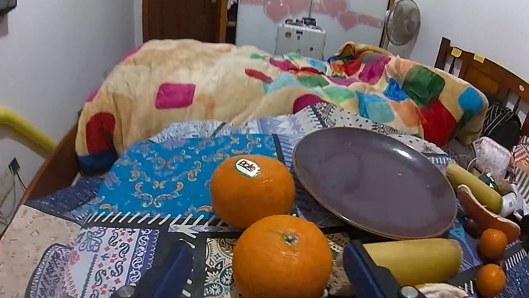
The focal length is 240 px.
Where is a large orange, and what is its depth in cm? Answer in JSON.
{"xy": [281, 257], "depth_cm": 12.1}
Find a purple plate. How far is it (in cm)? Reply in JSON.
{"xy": [363, 175], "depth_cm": 25.4}
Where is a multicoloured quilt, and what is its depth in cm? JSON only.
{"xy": [167, 82], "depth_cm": 50.2}
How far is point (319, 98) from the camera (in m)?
0.471
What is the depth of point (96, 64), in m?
1.316
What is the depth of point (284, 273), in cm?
11.6
